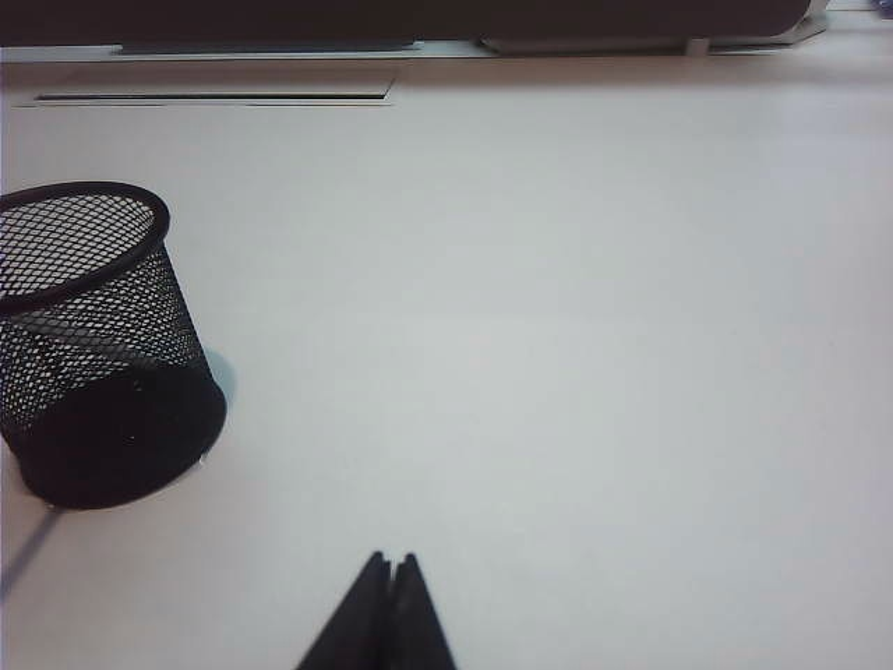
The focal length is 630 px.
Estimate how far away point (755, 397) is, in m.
0.285
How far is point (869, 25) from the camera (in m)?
0.766
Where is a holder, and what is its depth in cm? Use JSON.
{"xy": [91, 351], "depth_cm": 23.2}
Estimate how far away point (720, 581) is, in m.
0.217
